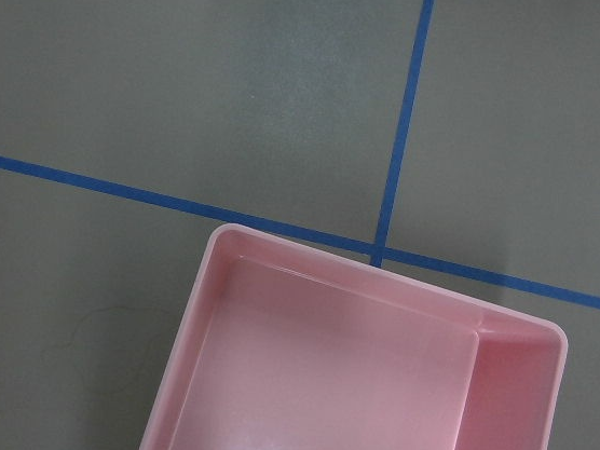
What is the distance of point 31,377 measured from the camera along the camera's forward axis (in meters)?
0.391

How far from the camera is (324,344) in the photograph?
1.363 feet

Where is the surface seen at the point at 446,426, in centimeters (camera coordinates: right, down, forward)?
(12.0, 16.6, 41.5)

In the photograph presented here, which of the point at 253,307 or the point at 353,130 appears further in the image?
the point at 353,130

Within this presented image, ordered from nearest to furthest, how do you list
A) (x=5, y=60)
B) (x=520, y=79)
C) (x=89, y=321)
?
(x=89, y=321)
(x=5, y=60)
(x=520, y=79)

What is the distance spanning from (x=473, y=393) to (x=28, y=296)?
373 millimetres

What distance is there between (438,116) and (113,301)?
32.8 cm

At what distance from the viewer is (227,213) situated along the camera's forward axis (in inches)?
16.80

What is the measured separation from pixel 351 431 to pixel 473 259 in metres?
0.179

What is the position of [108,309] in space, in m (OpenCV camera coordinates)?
(-0.157, 0.069, 0.405)

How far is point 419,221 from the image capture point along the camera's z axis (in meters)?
0.443

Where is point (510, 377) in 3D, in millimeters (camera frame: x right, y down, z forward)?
(157, 113, 376)

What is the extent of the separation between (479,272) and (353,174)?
0.458 feet

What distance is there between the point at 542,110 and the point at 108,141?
15.53 inches

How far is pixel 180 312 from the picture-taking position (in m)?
0.410

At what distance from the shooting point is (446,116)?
18.15 inches

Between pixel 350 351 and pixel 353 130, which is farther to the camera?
pixel 353 130

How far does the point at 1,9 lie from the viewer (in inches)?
17.13

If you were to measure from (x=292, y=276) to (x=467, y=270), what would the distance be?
153 millimetres

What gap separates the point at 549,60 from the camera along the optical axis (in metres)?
0.481

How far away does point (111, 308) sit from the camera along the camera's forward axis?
0.405 m

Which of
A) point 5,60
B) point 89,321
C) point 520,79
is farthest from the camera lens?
point 520,79

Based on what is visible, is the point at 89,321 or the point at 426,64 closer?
the point at 89,321
